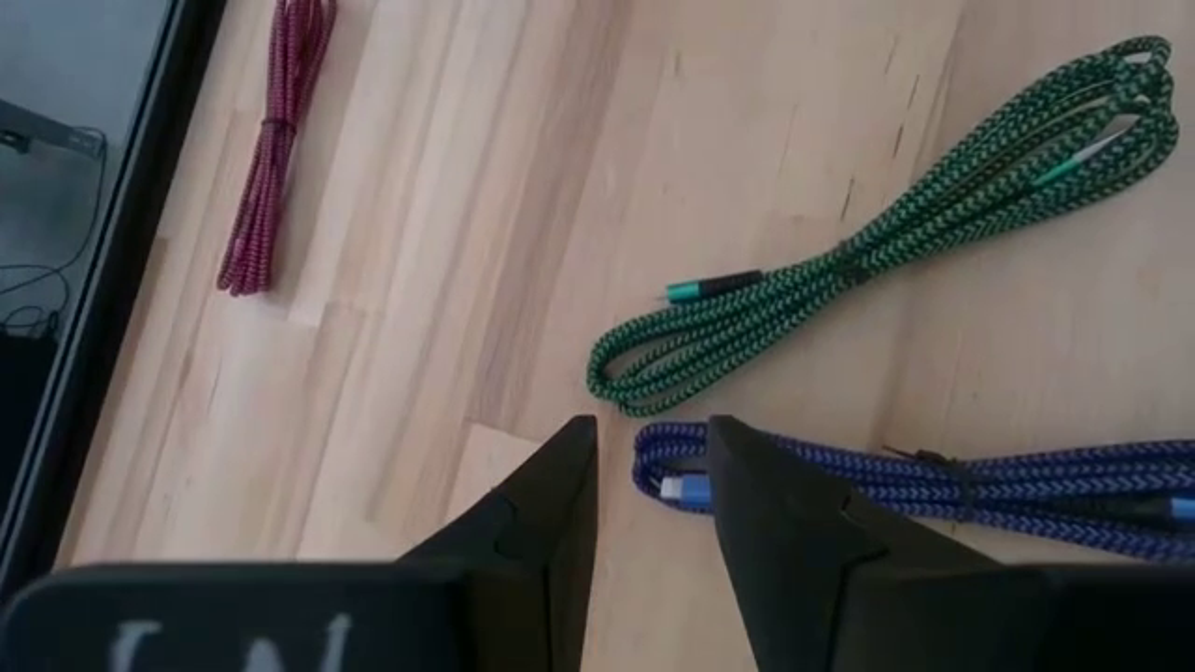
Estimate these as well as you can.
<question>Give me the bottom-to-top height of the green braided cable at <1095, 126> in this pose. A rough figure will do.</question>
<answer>1 inch</answer>
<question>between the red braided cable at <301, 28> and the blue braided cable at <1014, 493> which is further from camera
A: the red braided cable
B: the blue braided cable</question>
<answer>A</answer>
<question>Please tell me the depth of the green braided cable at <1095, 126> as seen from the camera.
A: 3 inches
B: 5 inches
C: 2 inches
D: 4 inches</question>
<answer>B</answer>
